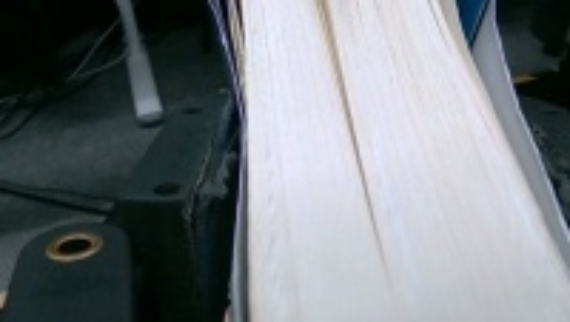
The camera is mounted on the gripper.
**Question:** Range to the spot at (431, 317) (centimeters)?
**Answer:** 7.0 cm

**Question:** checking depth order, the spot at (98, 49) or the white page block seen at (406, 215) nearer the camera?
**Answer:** The white page block seen at (406, 215)

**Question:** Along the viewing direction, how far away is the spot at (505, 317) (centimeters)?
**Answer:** 6.9 cm

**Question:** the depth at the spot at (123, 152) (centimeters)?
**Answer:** 159.5 cm

